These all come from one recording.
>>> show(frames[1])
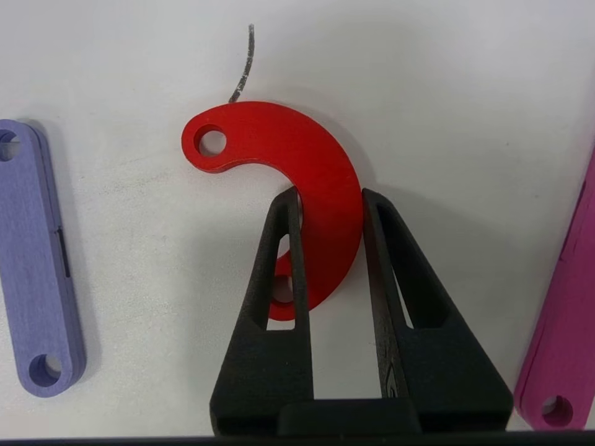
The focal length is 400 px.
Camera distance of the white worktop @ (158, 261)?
About 0.13m

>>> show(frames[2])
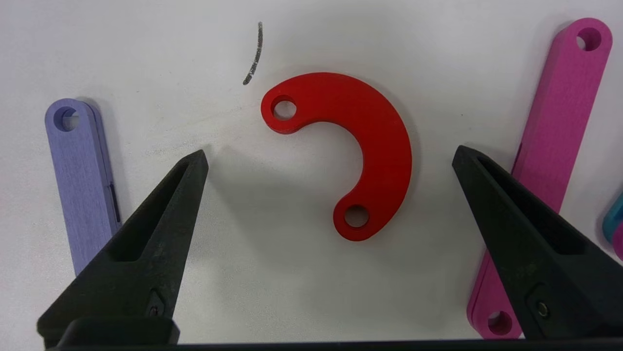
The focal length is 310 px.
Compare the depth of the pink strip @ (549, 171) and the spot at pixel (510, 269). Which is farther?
The pink strip @ (549, 171)

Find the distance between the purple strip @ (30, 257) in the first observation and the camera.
About 0.12m

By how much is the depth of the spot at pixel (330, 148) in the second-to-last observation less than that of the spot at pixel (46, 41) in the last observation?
0.02m

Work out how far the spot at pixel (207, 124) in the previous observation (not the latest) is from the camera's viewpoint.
About 0.12m

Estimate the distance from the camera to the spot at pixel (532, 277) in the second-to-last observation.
About 0.12m

